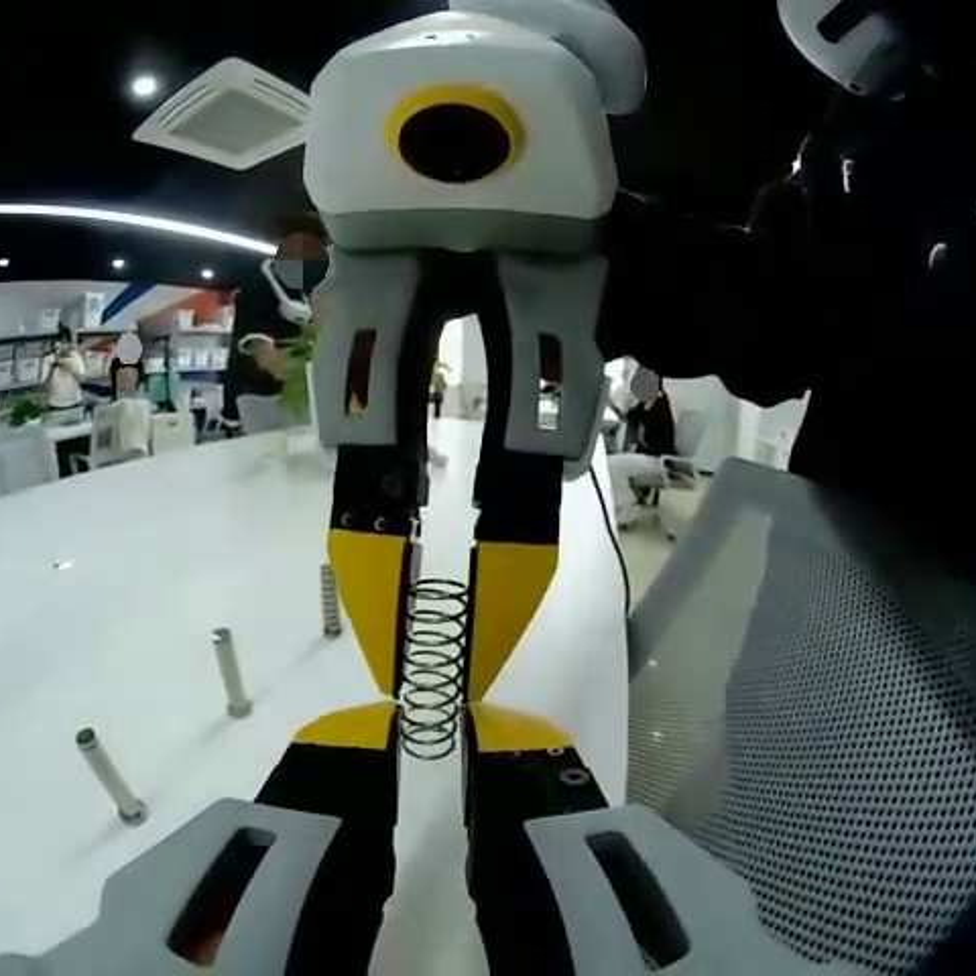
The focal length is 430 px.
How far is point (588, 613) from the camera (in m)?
0.365
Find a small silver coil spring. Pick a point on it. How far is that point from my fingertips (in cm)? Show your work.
Where the fingertips would meet: at (455, 708), depth ~ 11.6 cm
Small silver coil spring: at (438, 672), depth ~ 11.1 cm
Ahead = object depth - fingertip depth = 11.1 - 11.6 = -0.5 cm
Right of the fingertips ~ -0.5 cm
Down from the fingertips ~ -1.3 cm
Total distance = sqrt(ahead**2 + right**2 + down**2) = sqrt((-0.5)**2 + (-0.5)**2 + (-1.3)**2) = 1.5 cm
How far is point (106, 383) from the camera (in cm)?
304.5
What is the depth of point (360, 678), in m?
0.268
